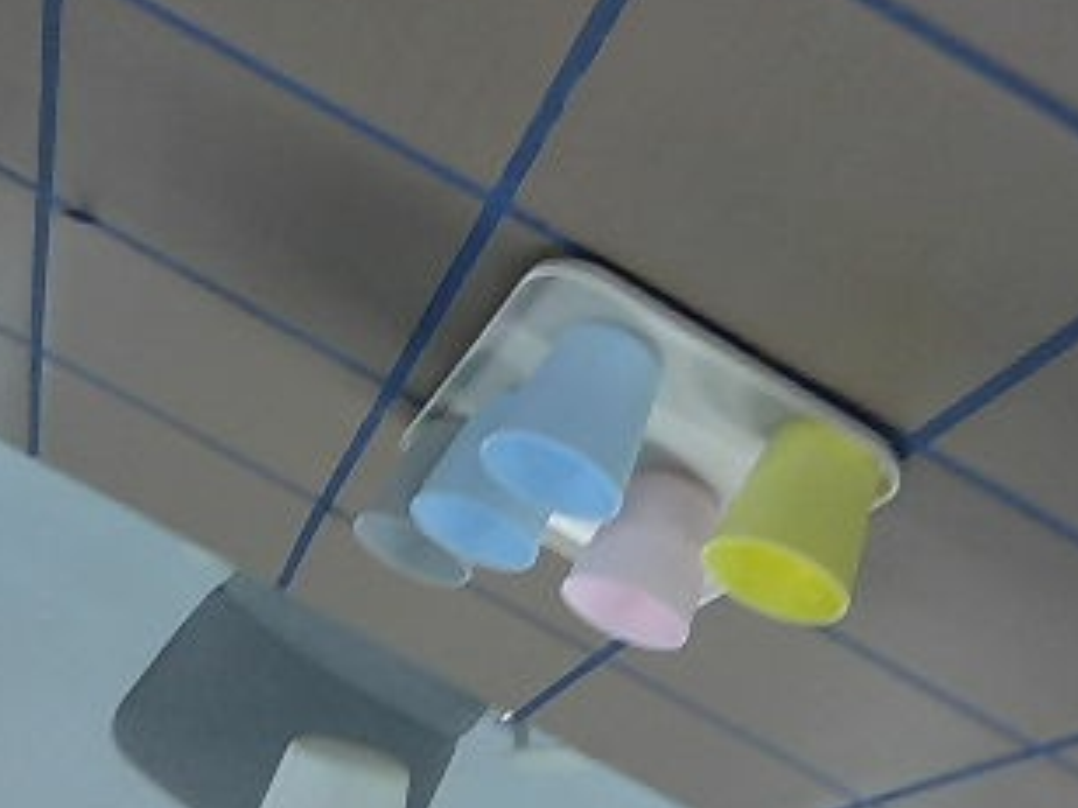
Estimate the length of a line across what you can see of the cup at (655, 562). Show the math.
Actual size ≈ 10.4 cm
Opposite edges: (610, 634), (703, 486)
Apparent size = √((703 - 610)² + (634 - 486)²) = 175 px
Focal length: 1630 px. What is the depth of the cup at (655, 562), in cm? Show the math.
Distance = focal length · actual size / apparent size = 1630 · 10.4 / 175 = 96.9 cm
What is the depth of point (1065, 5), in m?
0.551
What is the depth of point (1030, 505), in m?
0.816
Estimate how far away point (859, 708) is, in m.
1.102
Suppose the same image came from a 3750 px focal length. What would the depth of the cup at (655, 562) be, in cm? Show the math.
Distance = focal length · actual size / apparent size = 3750 · 10.4 / 175 = 222.9 cm
